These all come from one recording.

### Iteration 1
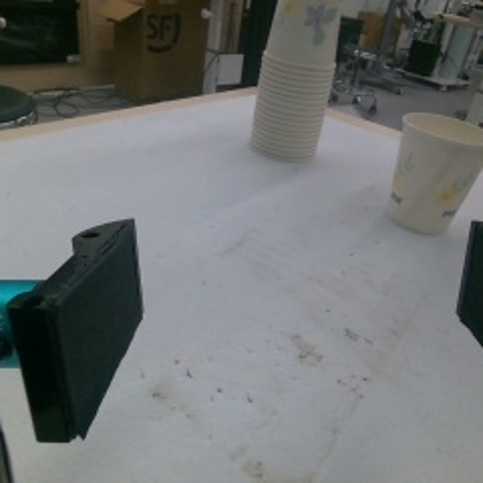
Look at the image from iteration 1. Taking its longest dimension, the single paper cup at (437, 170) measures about 9.9 cm.

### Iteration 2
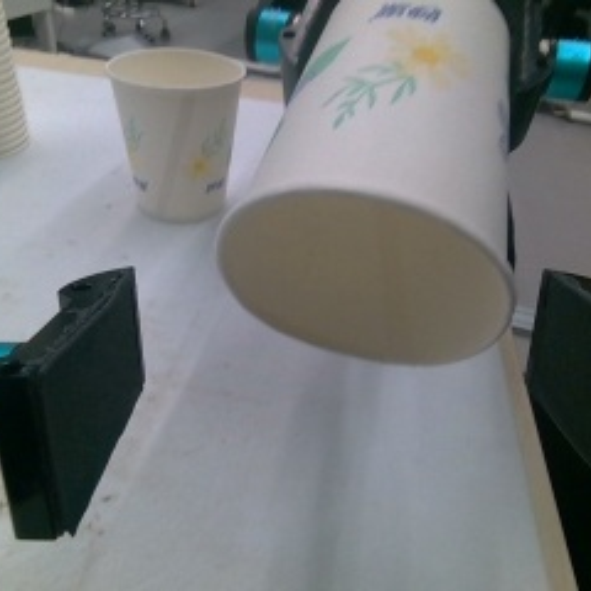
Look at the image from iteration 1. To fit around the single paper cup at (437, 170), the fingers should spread 5.9 cm.
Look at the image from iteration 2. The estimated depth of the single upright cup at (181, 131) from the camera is 27.4 cm.
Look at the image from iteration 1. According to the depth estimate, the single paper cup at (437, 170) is 32.3 cm from the camera.
